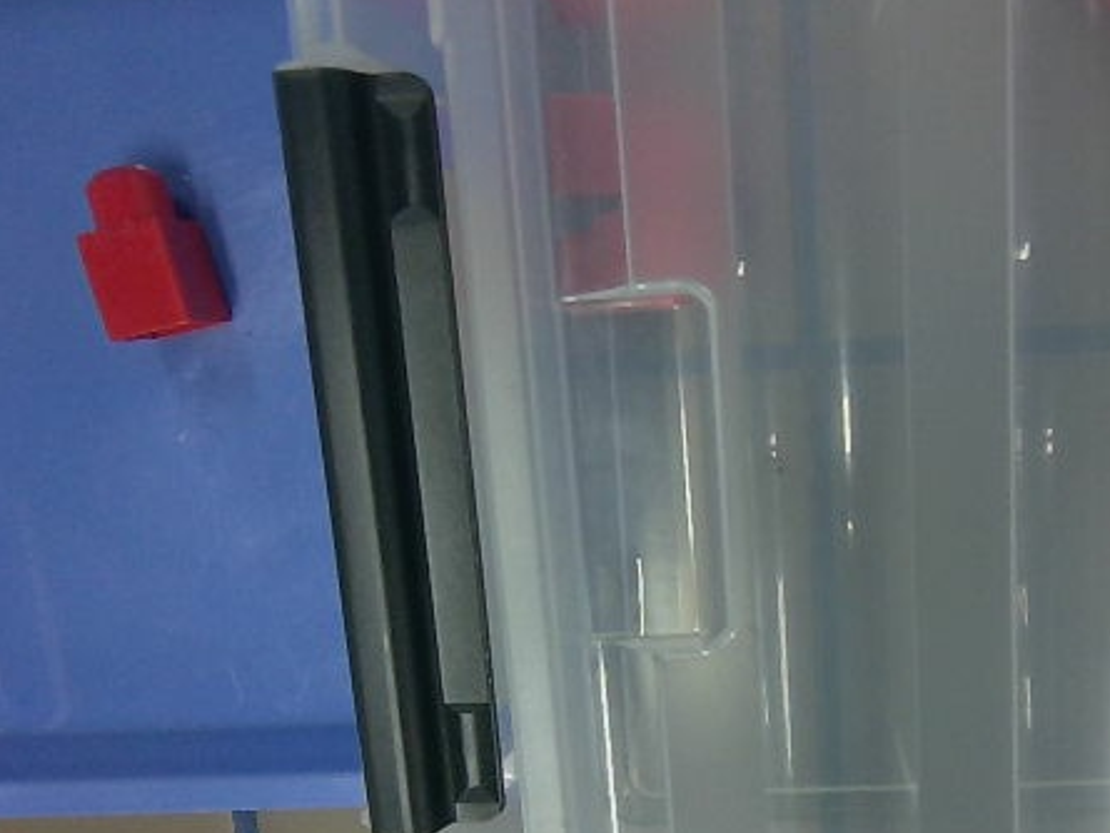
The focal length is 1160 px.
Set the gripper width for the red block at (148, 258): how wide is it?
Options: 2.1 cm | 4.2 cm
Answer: 4.2 cm
